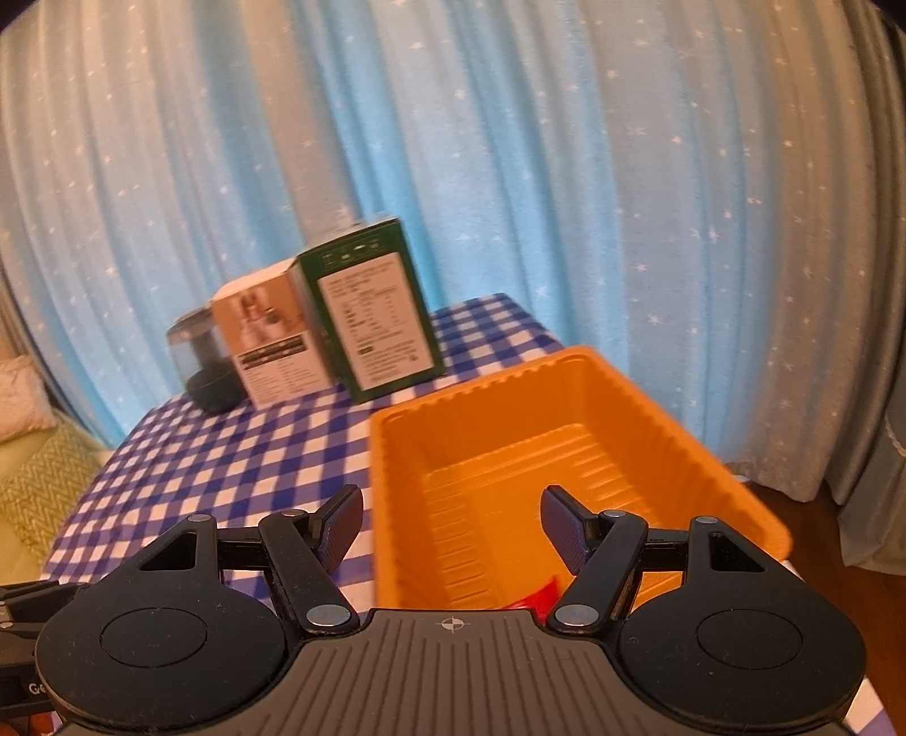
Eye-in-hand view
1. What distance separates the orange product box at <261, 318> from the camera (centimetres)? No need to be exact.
54 centimeters
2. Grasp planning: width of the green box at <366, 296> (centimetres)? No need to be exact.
13 centimeters
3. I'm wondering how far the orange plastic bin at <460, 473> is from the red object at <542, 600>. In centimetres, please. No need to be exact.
16 centimeters
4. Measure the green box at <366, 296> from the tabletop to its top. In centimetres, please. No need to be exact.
19 centimeters
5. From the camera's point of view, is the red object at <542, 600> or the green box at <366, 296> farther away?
The green box
